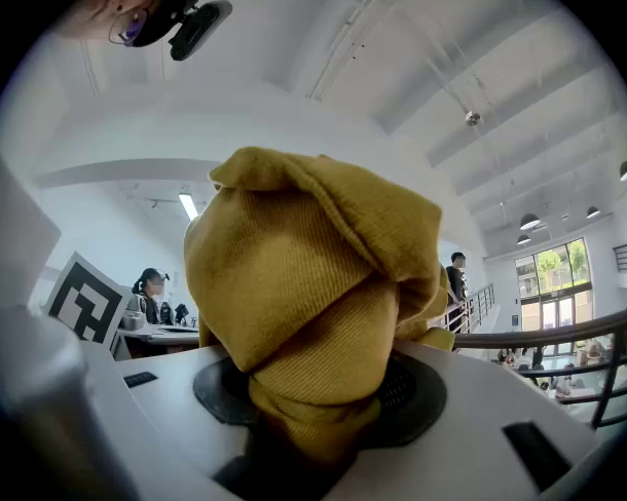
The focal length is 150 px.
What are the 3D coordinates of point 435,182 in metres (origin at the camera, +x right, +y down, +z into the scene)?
(2.276, -1.312, 2.309)

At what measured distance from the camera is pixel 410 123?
67.04 inches

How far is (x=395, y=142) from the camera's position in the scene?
187.1 cm

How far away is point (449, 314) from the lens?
1.564 m

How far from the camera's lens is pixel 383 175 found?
1.472m

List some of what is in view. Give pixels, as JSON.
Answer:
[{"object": "garment", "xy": [312, 301]}]

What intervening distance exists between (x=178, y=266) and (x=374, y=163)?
18.927 ft

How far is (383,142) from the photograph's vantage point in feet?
5.566

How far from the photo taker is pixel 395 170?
162.3 cm

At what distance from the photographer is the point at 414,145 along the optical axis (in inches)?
81.21

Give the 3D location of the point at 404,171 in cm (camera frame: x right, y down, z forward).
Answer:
(120.0, -106.0, 175.1)

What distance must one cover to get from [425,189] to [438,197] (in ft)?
1.699

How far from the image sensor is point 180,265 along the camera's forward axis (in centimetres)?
409.0
